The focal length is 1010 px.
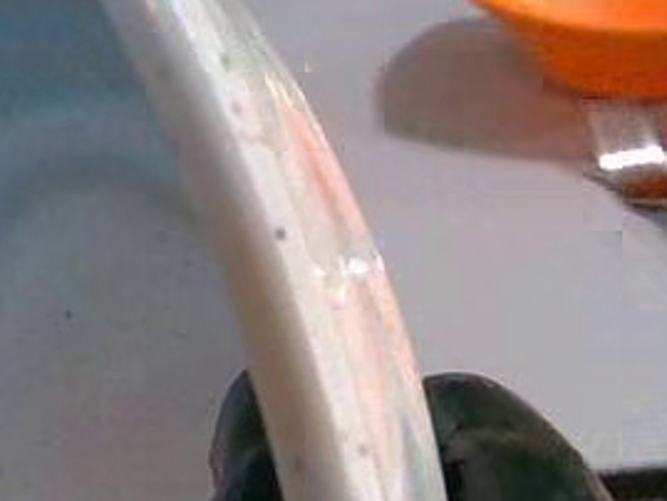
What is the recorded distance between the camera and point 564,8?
0.55 m

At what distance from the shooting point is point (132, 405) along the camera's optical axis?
0.12m

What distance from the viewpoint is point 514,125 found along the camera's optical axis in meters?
0.48

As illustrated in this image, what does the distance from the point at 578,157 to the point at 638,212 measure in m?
0.05

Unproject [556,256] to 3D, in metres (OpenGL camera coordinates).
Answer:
(0.083, -0.003, -0.383)

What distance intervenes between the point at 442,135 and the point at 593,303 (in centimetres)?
14.8

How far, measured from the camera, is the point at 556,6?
545mm

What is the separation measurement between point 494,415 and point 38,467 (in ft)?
0.26

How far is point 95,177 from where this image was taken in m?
0.12

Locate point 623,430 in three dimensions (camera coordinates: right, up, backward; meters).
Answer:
(0.085, -0.053, -0.298)

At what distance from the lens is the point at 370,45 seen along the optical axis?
581mm

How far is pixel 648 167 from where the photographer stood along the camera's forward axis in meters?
0.43

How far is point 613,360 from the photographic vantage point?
326 millimetres

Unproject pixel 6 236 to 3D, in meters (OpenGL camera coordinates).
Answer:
(-0.042, 0.002, -0.128)

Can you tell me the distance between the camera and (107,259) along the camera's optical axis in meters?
0.12
